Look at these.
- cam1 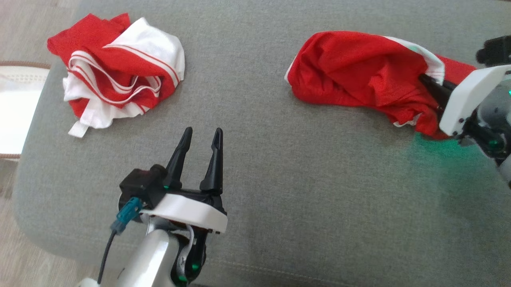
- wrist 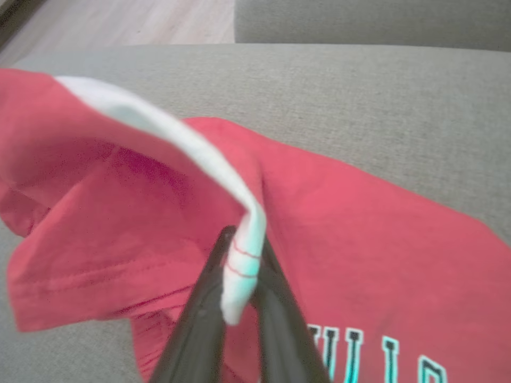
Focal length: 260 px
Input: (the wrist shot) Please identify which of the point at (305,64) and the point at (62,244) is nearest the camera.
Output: the point at (62,244)
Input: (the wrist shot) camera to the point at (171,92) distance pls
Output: 23.5 cm
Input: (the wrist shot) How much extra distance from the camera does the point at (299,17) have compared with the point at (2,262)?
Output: 18.0 cm
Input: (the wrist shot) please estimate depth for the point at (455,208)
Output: 13.1 cm
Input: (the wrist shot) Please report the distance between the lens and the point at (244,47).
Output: 25.6 cm
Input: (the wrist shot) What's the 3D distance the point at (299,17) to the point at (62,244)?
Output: 39.5 cm
